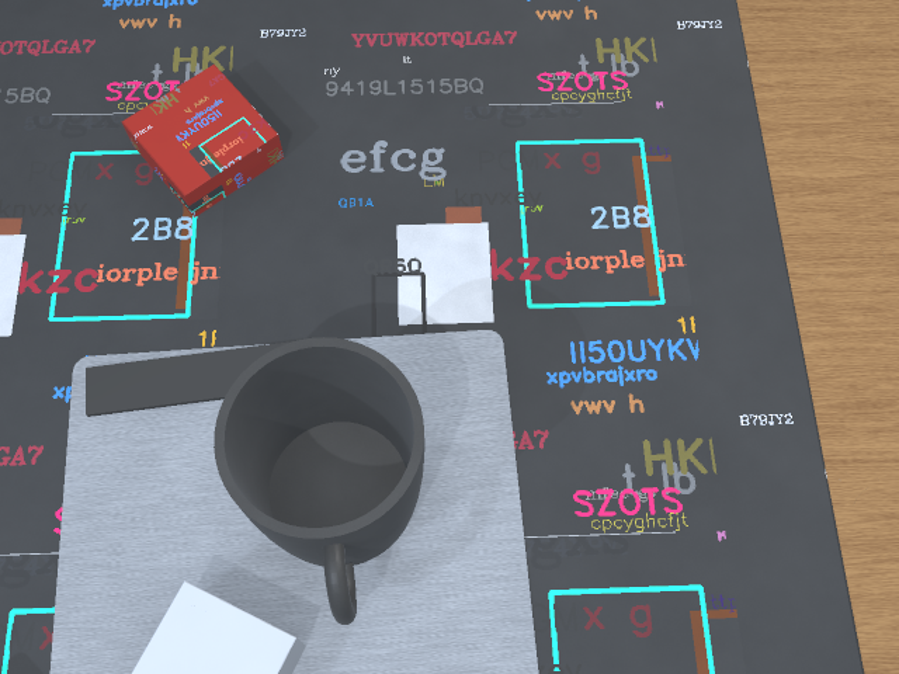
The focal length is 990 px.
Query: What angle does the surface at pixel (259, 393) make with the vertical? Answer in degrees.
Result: about 1°
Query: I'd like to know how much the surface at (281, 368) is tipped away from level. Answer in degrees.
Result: about 90°
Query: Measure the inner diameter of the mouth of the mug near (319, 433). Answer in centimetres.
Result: about 9 centimetres
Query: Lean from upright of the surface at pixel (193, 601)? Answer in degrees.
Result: about 90°
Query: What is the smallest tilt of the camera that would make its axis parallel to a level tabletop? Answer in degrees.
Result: about 67°
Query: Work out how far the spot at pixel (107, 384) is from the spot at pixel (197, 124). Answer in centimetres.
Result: about 17 centimetres
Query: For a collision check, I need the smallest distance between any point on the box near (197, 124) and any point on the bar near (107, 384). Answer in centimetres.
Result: about 9 centimetres
